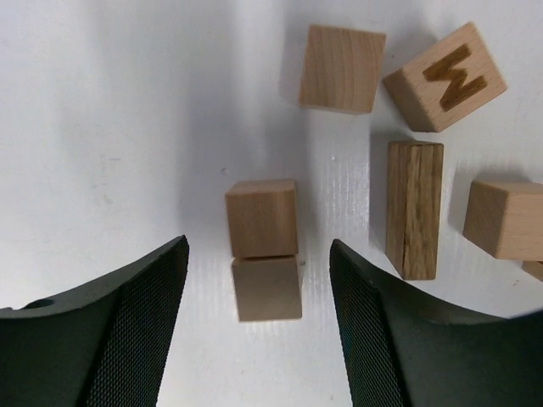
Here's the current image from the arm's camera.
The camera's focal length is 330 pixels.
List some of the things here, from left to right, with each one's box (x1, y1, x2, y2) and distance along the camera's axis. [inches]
wooden cube: [226, 180, 298, 259]; 5.5 in
wooden cube: [232, 256, 302, 321]; 5.9 in
wooden cube: [299, 25, 386, 114]; 5.0 in
wooden cube: [383, 23, 507, 132]; 4.9 in
wooden cube: [385, 142, 444, 280]; 5.3 in
wooden cube: [463, 181, 543, 261]; 5.4 in
wooden cube: [523, 261, 543, 282]; 6.4 in

